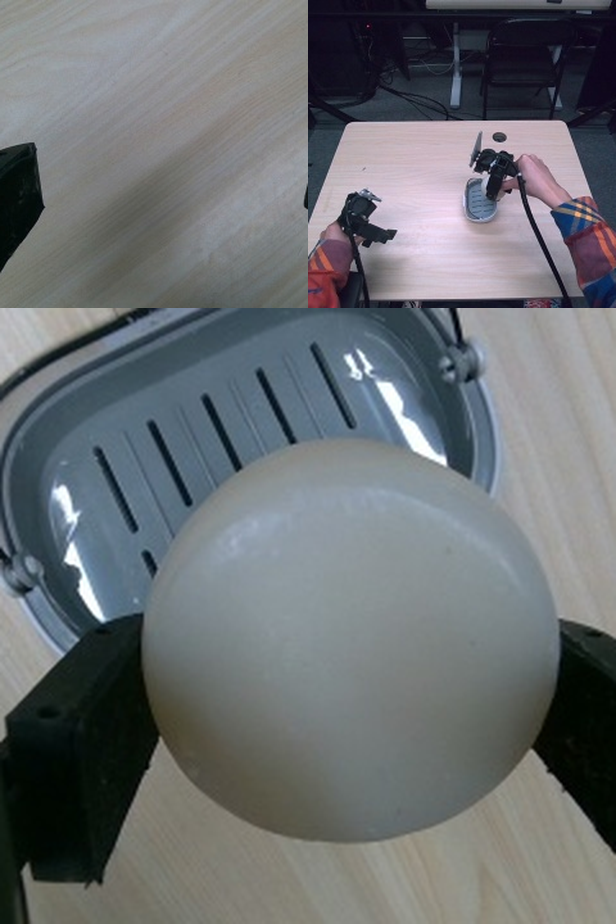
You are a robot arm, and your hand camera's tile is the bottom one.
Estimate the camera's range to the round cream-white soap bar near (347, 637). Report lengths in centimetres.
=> About 7.7 centimetres
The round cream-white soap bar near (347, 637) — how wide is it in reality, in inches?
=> About 2.4 inches
